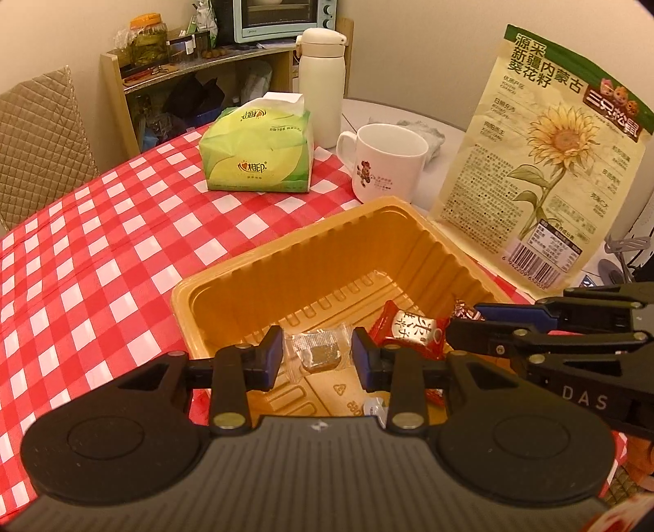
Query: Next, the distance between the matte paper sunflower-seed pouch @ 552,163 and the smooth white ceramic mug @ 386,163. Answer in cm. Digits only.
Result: 18
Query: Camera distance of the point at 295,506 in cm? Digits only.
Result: 4
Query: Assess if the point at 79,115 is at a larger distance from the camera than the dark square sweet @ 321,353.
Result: yes
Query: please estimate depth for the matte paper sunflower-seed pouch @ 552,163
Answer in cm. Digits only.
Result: 23
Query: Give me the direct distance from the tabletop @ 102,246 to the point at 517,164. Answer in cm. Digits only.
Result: 48
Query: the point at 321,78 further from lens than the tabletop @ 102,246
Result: yes
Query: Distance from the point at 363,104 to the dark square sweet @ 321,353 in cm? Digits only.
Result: 60
